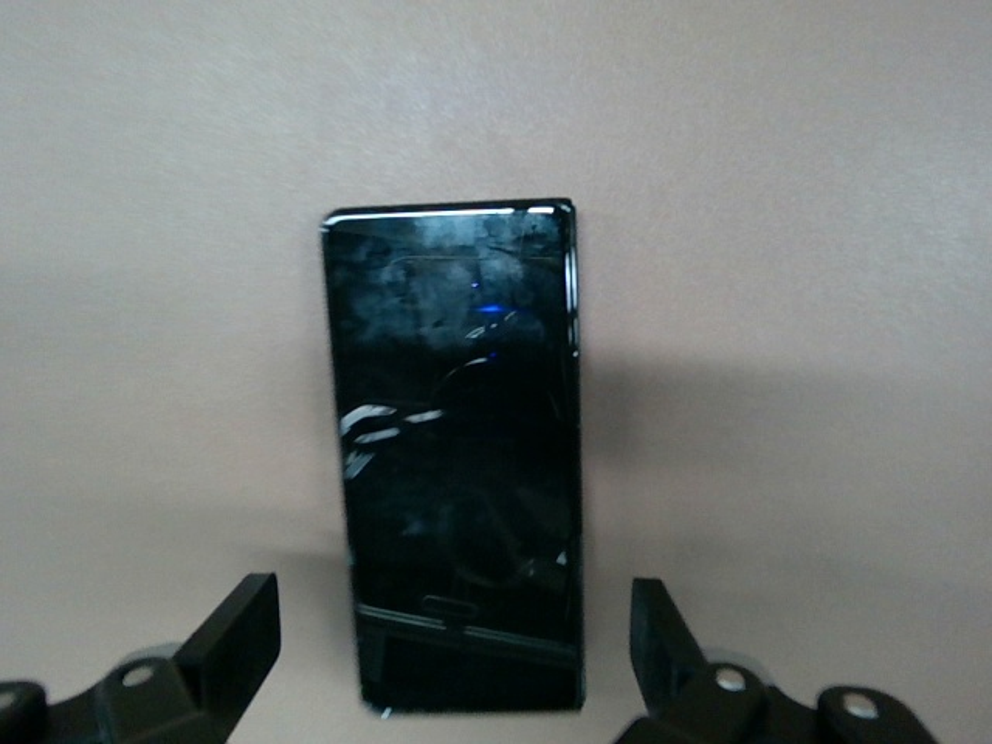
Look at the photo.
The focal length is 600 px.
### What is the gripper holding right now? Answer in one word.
Nothing

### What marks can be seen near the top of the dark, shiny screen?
There are cloudy, pale smudges near the top of it.

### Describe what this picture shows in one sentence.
A black, glossy smartphone lies on a plain pale surface, with the two black jaws of a gripper reaching in from the bottom corners.

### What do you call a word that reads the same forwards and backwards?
A palindrome

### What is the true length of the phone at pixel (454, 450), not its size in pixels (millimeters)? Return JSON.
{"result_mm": 153}

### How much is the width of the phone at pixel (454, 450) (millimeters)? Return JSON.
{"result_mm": 70}

